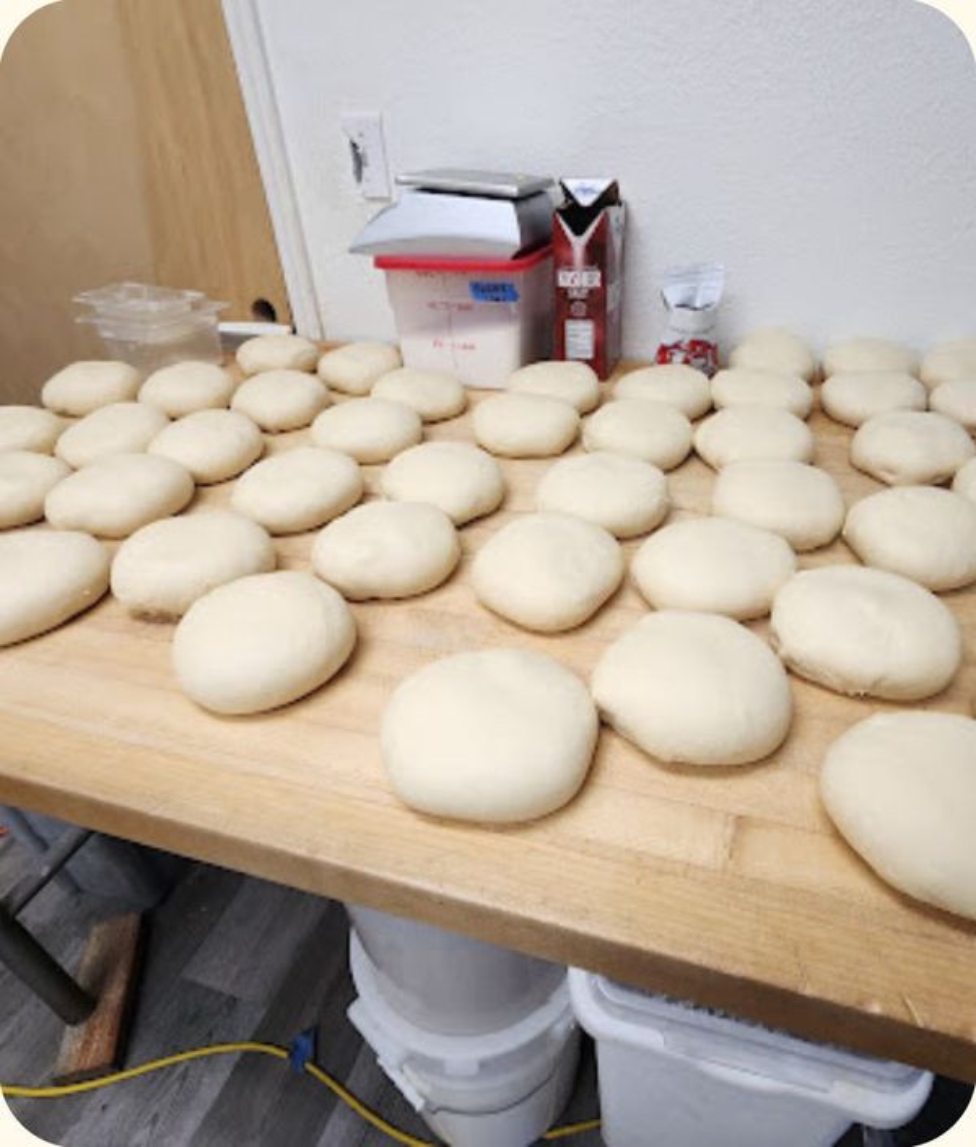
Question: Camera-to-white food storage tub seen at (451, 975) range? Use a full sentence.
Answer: In camera coordinates, the white food storage tub seen at (451, 975) has a depth of 127.3 cm.

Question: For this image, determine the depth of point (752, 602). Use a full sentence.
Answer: Point (752, 602) sits 110.2 cm from the camera.

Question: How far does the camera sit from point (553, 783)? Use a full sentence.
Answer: Along the camera's viewing axis, point (553, 783) is 91.2 cm out.

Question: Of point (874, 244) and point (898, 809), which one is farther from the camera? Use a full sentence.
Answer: Depth comparison of point (898, 809) and point (874, 244): the farther is point (874, 244).

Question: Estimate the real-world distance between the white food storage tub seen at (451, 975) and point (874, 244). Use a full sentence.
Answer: Taking depth into account, the white food storage tub seen at (451, 975) and point (874, 244) are 121.7 cm apart.

